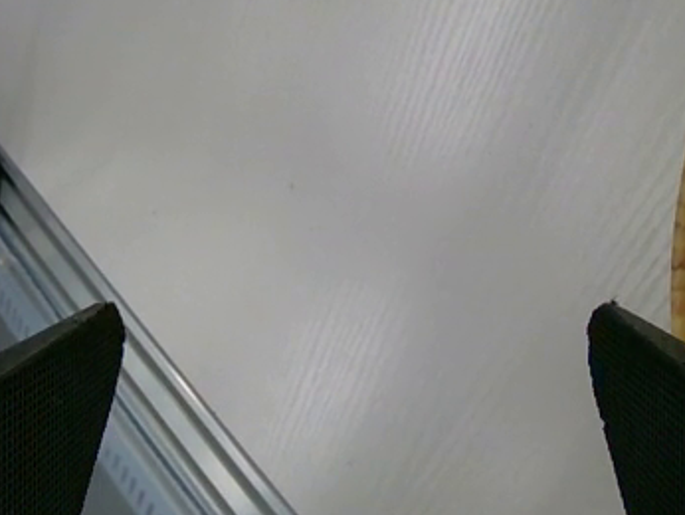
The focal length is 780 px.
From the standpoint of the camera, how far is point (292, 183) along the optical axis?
1.189 feet

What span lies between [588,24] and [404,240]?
0.379 ft

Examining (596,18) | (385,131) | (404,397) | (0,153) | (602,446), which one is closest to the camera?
(596,18)

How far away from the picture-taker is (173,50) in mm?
406

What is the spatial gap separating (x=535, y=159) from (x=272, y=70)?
14.1cm

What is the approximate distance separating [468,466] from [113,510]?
1.062ft

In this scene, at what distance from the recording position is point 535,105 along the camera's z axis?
0.27 meters

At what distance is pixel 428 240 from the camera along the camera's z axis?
31.4 cm

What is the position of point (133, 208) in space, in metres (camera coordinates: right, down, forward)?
(-0.124, -0.029, 0.465)

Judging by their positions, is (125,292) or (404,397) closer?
(404,397)

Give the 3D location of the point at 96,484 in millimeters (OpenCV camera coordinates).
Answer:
(-175, 160, 565)

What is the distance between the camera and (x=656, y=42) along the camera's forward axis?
0.766 ft

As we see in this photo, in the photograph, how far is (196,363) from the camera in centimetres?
45.0

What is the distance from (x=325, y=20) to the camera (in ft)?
1.07

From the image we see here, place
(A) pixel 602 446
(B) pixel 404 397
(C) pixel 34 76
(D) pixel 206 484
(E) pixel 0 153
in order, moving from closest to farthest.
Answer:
(A) pixel 602 446 → (B) pixel 404 397 → (D) pixel 206 484 → (C) pixel 34 76 → (E) pixel 0 153

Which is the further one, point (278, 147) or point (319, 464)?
point (319, 464)

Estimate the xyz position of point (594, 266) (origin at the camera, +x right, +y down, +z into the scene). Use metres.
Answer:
(0.087, 0.003, 0.265)

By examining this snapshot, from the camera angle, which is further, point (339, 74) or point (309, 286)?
point (309, 286)

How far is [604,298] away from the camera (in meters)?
0.27

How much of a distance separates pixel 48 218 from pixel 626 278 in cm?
41.4

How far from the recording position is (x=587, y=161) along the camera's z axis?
0.848ft

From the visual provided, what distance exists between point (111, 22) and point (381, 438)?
0.907ft

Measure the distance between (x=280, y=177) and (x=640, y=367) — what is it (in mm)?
263
